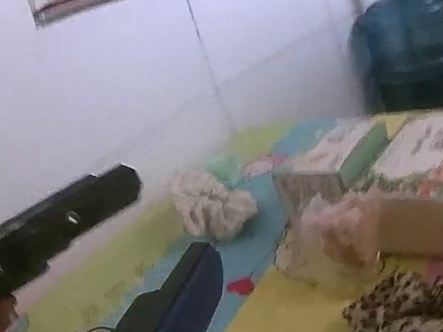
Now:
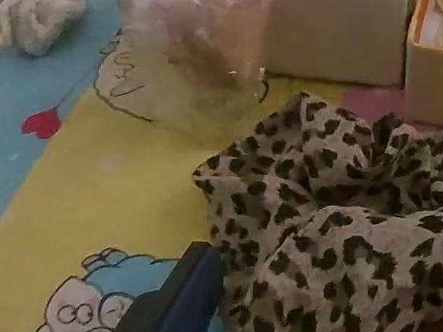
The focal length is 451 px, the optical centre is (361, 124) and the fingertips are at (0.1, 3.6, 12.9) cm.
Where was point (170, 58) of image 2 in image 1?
[324, 251]
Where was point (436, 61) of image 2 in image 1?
out of view
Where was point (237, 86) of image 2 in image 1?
[364, 266]
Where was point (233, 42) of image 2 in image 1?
[360, 241]
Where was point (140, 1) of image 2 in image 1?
[306, 221]
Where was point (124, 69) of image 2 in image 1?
[293, 252]
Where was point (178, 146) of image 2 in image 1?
[331, 298]
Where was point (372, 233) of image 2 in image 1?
[421, 327]
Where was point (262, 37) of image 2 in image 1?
[376, 237]
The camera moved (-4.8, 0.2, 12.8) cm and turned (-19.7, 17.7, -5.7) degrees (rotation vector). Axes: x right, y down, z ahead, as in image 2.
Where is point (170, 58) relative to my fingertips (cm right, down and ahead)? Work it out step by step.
Match in image 1: (324, 251)
Lens distortion: too large to triangulate
Depth ≈ 14.9 cm
Right of the camera ≈ -6.8 cm
Down from the camera ≈ -2.3 cm
From the fingertips = (right, down, depth) - fingertips = (-6.8, -2.3, 14.9) - (0.1, 3.6, 12.9) = (-6.9, -5.9, 2.0) cm
Would closing now pinch that exact spot? no
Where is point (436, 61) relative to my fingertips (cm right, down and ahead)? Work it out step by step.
Match in image 1: out of view, so can't triangulate
Depth ≈ 15.3 cm
Right of the camera = (x - centre x) × depth / focal length = (436 - 361) × 15.3 / 451 = 2.5 cm
Down from the camera = (y - centre y) × depth / focal length = (61 - 124) × 15.3 / 451 = -2.1 cm
From the fingertips = (right, down, depth) - fingertips = (2.5, -2.1, 15.3) - (0.1, 3.6, 12.9) = (2.4, -5.7, 2.4) cm
Would closing now pinch that exact spot? no
